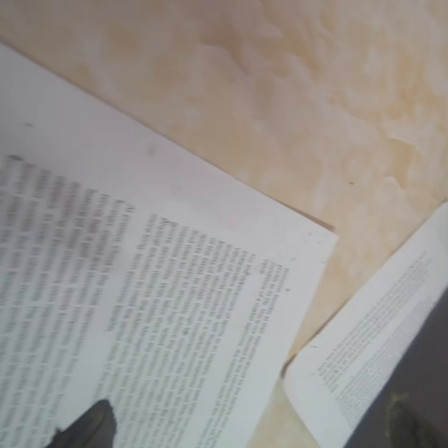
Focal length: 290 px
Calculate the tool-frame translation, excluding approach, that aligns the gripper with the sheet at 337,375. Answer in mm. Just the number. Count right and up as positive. (77, -107)
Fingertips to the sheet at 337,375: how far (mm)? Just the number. 172
